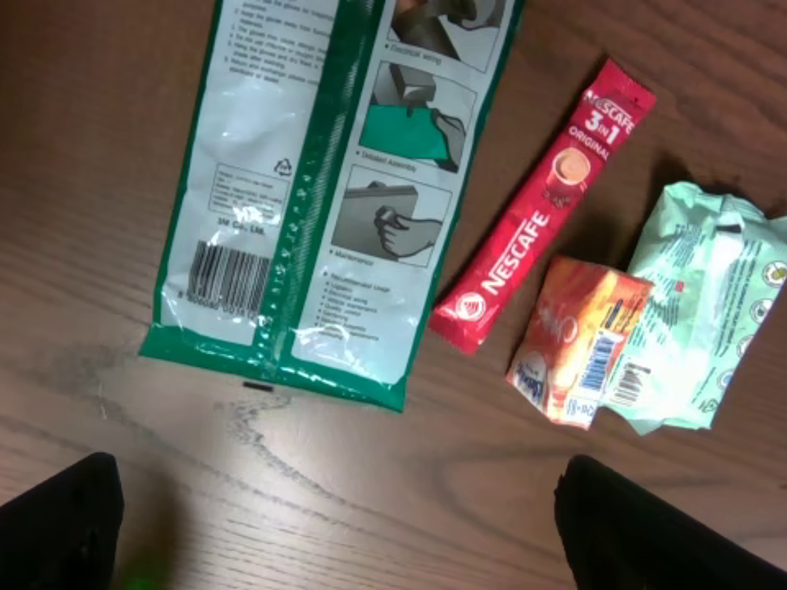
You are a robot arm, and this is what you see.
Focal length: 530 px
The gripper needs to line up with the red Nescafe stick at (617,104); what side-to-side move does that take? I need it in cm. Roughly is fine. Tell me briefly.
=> Roughly 14 centimeters right.
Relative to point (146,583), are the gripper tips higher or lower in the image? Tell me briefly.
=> In the image, the gripper tips appear higher than point (146,583).
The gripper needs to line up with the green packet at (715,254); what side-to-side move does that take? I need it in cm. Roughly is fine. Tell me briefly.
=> Roughly 19 centimeters right.
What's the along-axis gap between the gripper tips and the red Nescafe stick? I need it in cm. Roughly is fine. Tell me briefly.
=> Roughly 20 centimeters.
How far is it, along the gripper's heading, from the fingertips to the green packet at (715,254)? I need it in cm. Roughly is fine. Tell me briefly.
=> 17 centimeters forward.
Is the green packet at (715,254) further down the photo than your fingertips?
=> No.
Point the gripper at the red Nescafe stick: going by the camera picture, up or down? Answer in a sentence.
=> The gripper should go up.
